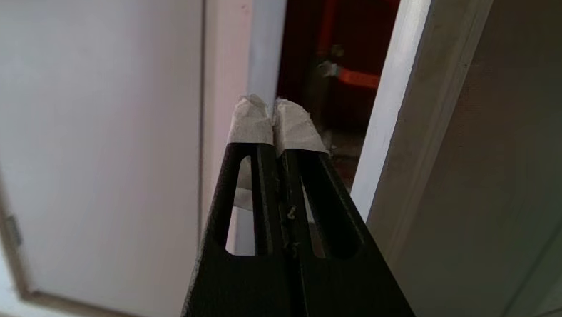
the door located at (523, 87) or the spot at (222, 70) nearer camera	the door located at (523, 87)
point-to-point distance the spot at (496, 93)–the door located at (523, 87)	0.02 meters
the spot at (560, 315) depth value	0.50 meters
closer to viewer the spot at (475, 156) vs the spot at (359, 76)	the spot at (475, 156)
